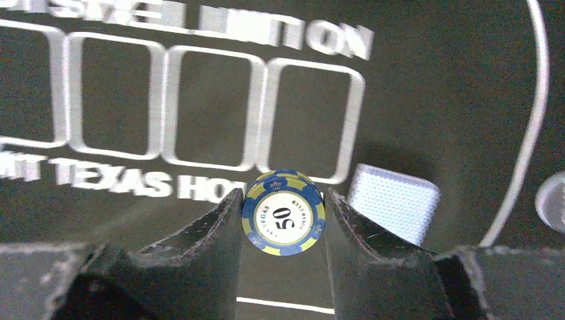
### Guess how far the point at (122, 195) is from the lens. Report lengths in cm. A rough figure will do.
25

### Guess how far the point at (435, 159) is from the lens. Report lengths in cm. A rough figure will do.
24

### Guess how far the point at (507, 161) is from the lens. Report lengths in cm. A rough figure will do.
24

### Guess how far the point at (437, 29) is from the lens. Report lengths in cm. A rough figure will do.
22

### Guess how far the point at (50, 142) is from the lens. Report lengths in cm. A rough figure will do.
24

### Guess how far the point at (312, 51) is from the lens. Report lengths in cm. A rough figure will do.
22

